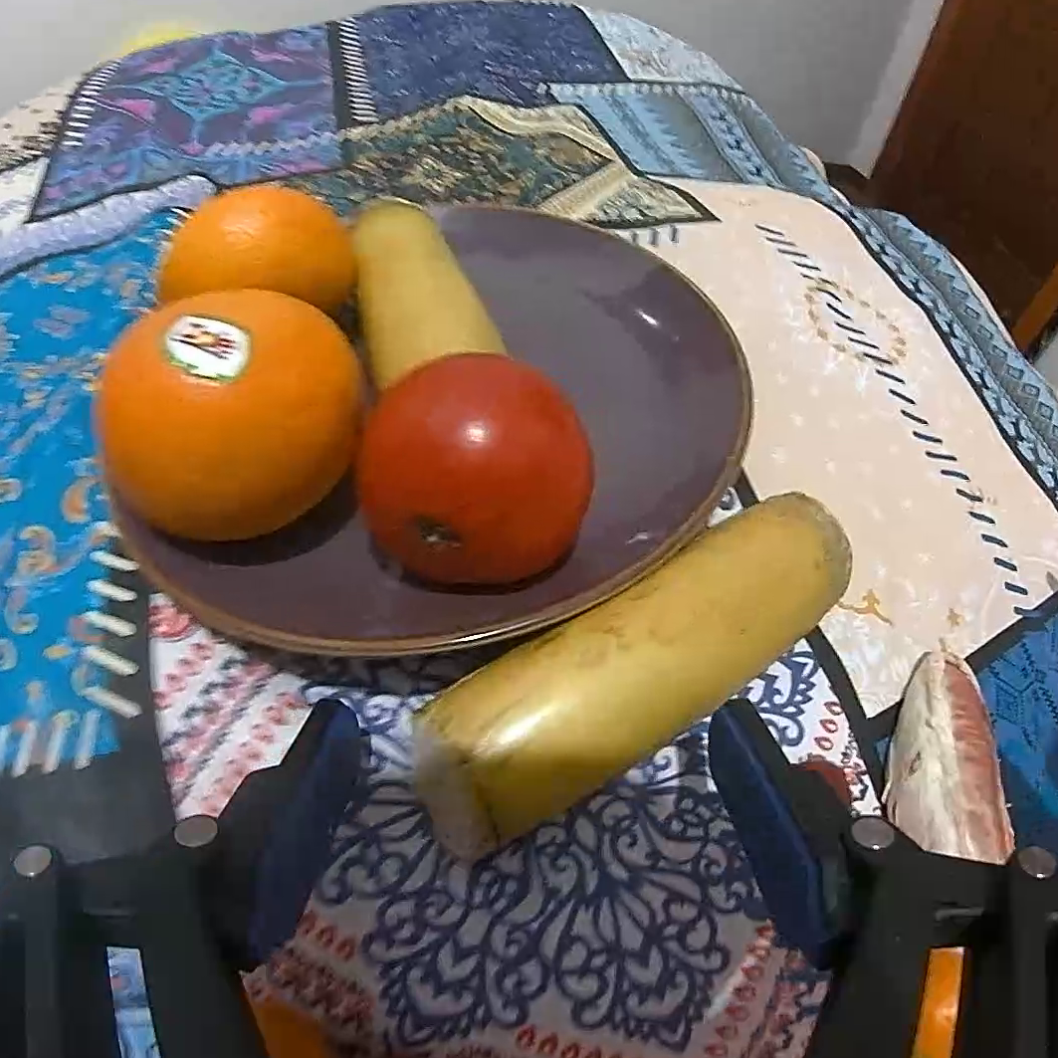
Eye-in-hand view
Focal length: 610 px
Measured against the orange near (x=228, y=405), the whole patterned cloth near (x=571, y=971) falls to the right in the image.
the depth move for the whole patterned cloth near (x=571, y=971) to reach the plate near (x=648, y=365), relative to the camera, is farther
toward the plate near (x=648, y=365), the camera-relative depth direction for the banana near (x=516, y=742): farther
direction to move the orange near (x=228, y=405) to reach the plate near (x=648, y=365), left or right: right
In image terms, the vertical direction the plate near (x=648, y=365) must move to reach the whole patterned cloth near (x=571, y=971) is down.
The vertical direction in the picture that takes the whole patterned cloth near (x=571, y=971) to the banana is up.
Moving the banana over to the orange near (x=228, y=405) requires a horizontal shift in the frame to the left.
